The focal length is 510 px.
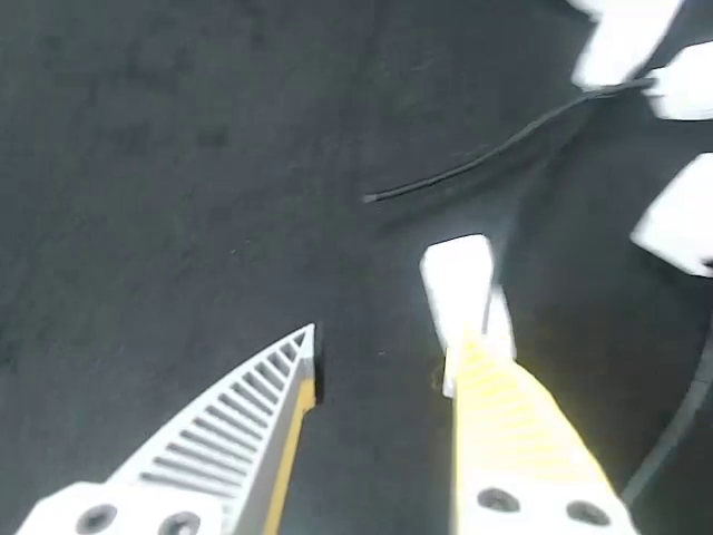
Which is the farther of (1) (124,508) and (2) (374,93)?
(2) (374,93)

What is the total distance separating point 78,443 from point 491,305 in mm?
171

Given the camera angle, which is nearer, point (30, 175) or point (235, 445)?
point (235, 445)

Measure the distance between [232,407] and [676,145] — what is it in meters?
0.223

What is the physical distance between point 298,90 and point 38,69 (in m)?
0.123

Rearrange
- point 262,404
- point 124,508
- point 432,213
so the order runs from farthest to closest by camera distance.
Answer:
point 432,213 → point 262,404 → point 124,508

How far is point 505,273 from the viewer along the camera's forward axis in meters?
0.213

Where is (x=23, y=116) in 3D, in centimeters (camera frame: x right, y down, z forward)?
(-14.7, -6.6, 23.3)

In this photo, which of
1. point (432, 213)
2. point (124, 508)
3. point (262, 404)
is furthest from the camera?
point (432, 213)

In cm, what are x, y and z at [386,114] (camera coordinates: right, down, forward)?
(1.9, -6.6, 22.8)

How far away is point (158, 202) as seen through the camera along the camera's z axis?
0.731 ft

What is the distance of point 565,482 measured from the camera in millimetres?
72

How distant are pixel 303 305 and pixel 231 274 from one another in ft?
0.111

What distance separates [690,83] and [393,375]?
0.169 meters

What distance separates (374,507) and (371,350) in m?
0.059

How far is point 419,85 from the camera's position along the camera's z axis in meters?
0.231

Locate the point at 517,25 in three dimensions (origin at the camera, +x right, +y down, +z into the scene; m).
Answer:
(0.080, -0.109, 0.236)

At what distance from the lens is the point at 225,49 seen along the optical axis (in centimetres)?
23.7

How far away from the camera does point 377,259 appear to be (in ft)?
0.706

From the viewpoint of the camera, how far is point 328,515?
19.6 cm

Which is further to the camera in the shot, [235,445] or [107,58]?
[107,58]

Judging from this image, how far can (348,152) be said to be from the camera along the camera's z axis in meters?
0.225

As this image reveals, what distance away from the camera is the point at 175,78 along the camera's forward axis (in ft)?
0.770
